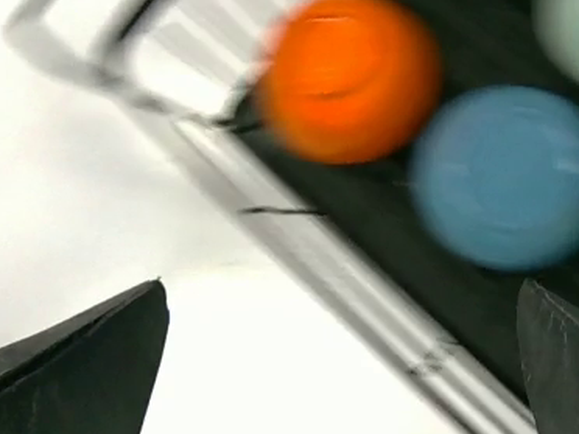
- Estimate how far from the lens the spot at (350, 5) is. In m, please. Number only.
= 0.376
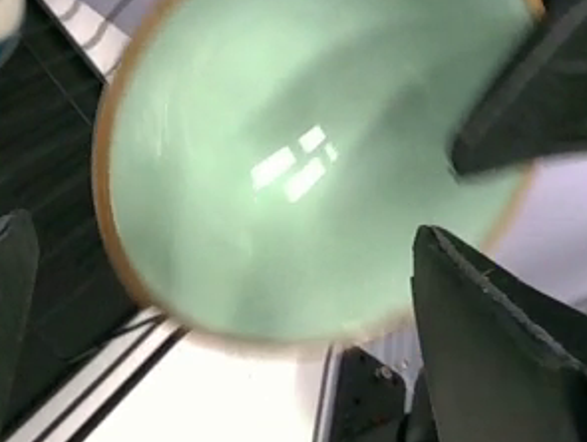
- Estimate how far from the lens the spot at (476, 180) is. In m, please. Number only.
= 0.203
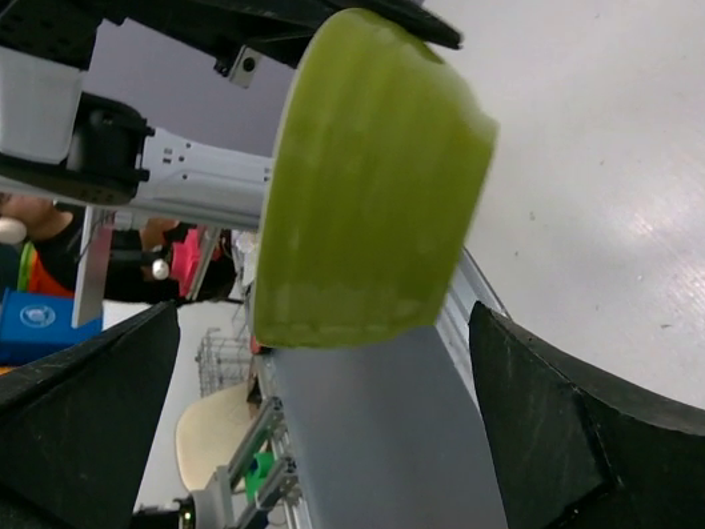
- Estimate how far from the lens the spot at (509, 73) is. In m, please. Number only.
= 0.571
